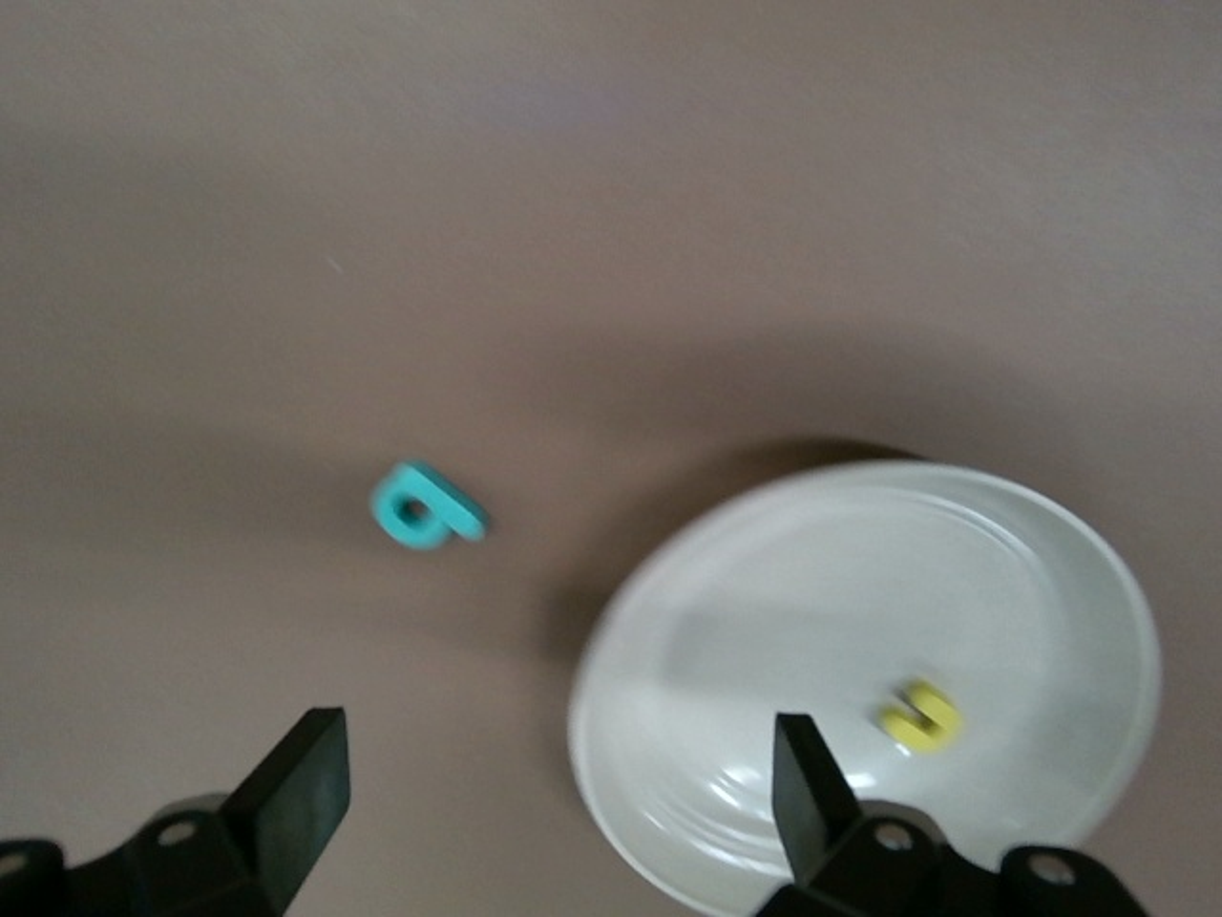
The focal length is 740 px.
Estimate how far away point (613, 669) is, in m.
0.252
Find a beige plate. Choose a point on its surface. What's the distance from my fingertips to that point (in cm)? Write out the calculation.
Where the fingertips would meet: pixel (566, 730), depth ≈ 16.4 cm
Beige plate: pixel (1012, 554), depth ≈ 24.8 cm
Forward = object depth − fingertip depth = 24.8 − 16.4 = 8.4 cm
Right of the fingertips ≈ 14.5 cm
Down from the fingertips ≈ -2.8 cm
Straight-line distance = √(forward² + right² + down²) = √(8.4² + 14.5² + (-2.8)²) = 17.0 cm
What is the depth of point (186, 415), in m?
0.233
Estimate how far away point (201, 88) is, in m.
0.201
